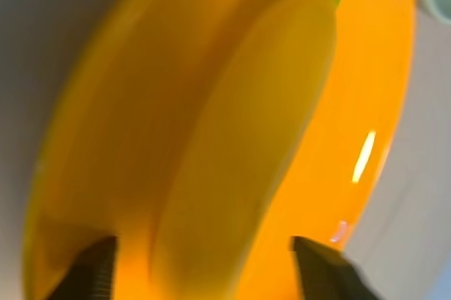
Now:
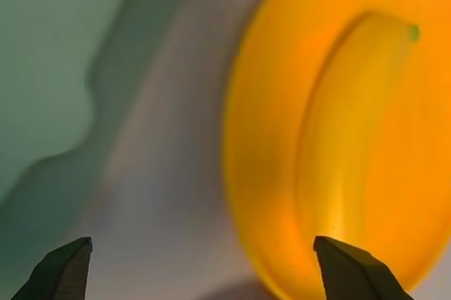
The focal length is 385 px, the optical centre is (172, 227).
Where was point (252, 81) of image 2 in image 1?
[96, 169]
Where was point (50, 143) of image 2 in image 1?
out of view
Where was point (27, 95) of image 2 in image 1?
out of view
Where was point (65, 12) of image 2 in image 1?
out of view
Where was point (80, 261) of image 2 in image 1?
on the gripper
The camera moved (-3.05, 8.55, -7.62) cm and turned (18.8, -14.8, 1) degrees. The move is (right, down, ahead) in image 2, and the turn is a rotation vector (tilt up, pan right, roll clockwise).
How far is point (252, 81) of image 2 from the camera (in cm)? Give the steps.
In image 1: (96, 169)
Lens distortion: small
Without the rotation = (96, 169) rotated by (-18.8, 14.8, -1) degrees = (197, 298)
Parallax in y = 298 - 81 = 217 px
Pixels from centre = 298 - 227 = 71 px
Depth = (focal length * move down - pixels from centre * move ahead) / parallax = (385 * 8.55 - 71 * (-7.62)) / 217 = (3291.75 - (-541.02)) / 217 = 3832.77 / 217 = 17.7 cm
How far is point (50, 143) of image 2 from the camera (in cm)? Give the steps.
In image 1: out of view, so can't triangulate
Depth by eye ~ 14.8 cm
